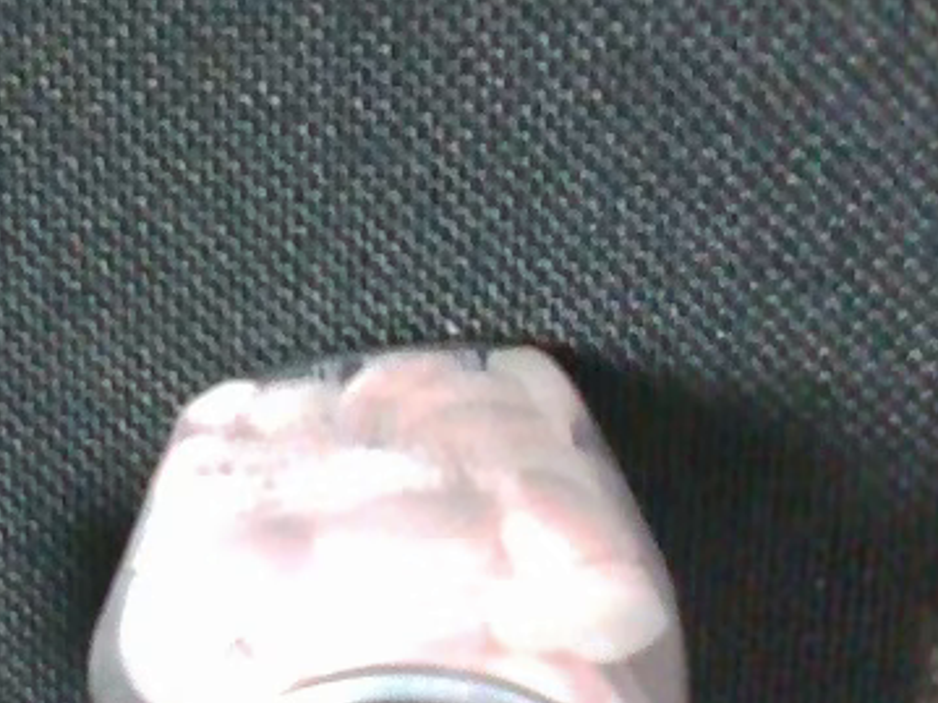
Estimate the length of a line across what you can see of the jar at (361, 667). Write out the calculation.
Physical size ≈ 4.2 cm
Edges: (92, 689), (680, 642)
Size in pixels = √((680 - 92)² + (689 - 642)²) = 590 px
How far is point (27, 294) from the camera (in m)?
0.162
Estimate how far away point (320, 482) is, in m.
0.123
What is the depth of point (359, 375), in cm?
14.9
